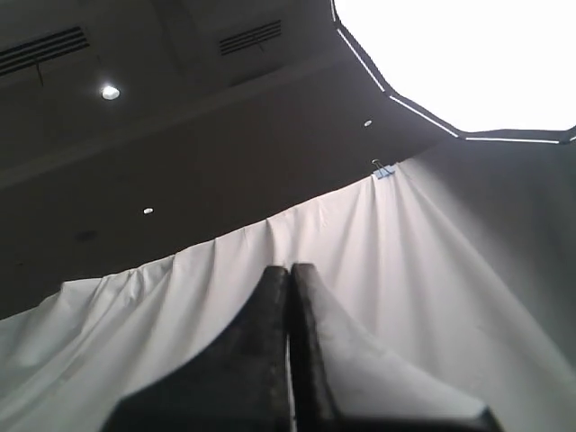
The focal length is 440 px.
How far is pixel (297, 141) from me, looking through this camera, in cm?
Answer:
around 201.7 centimetres
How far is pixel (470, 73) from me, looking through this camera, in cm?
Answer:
around 84.4 centimetres
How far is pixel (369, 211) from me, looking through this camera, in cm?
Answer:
around 99.4 centimetres
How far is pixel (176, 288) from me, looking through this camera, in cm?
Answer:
around 85.0 centimetres
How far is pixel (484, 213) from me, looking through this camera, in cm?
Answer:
around 101.5 centimetres
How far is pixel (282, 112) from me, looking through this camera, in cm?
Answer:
around 186.5 centimetres
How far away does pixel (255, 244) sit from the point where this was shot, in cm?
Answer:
around 91.8 centimetres
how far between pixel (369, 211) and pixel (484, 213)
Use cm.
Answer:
around 26.5 centimetres
